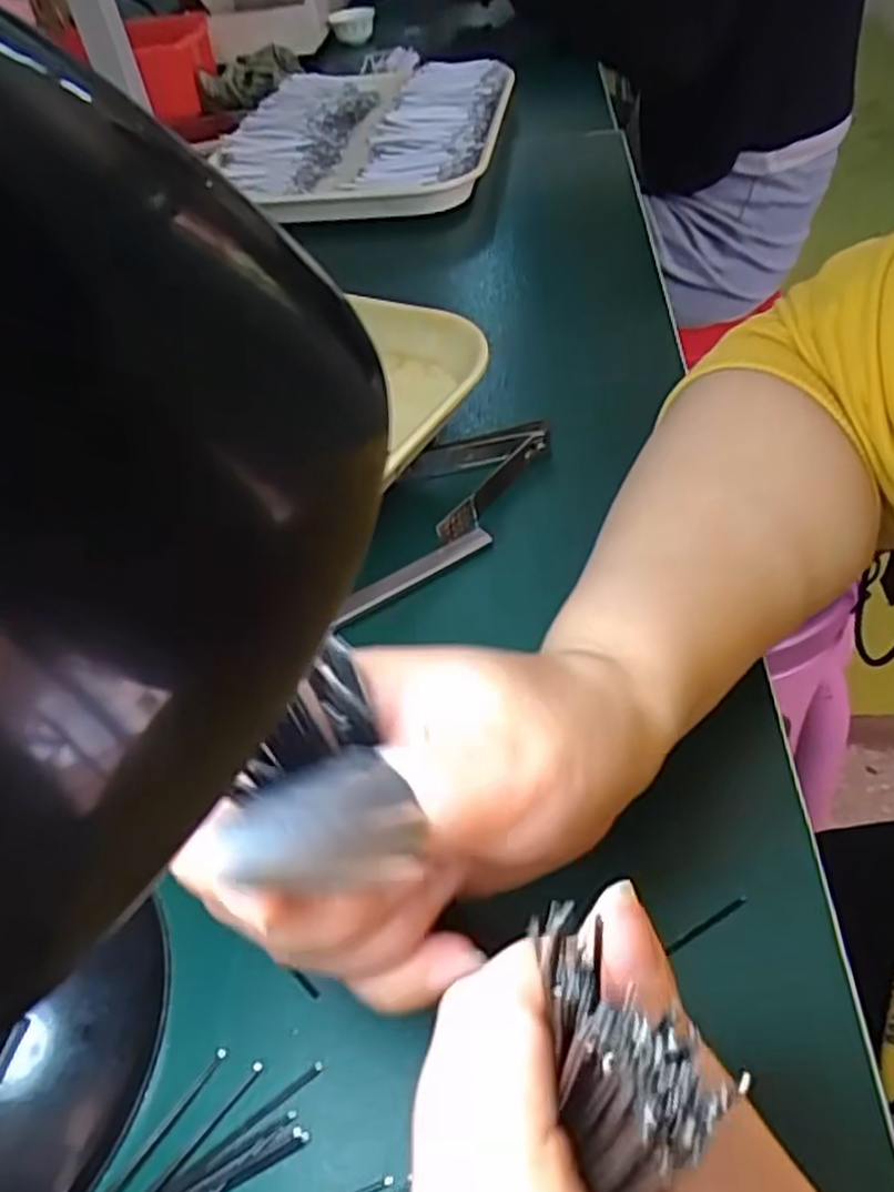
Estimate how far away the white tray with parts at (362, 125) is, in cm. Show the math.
Edges: (209, 156), (497, 141)
True size: about 23.7 cm
Apparent size = sqrt((497 - 209)^2 + (156 - 141)^2) = 288 px
Focal length: about 790 px
Distance = focal length * true size / apparent size = 790 * 23.7 / 288 = 65.0 cm
